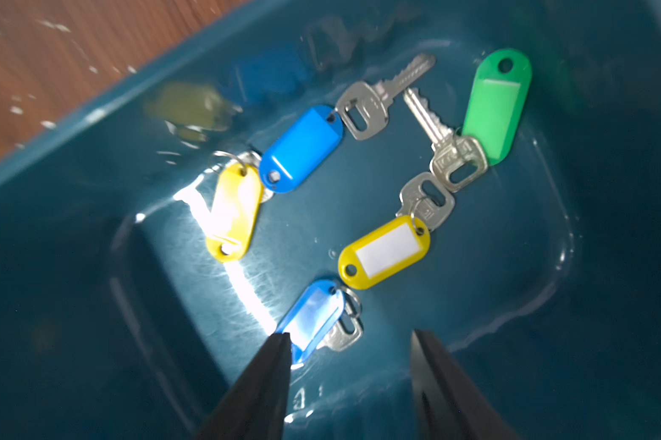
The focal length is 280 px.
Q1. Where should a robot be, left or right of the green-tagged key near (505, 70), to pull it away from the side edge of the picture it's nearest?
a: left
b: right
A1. a

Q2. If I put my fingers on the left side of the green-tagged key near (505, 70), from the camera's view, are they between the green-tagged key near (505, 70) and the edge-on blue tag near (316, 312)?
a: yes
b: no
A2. a

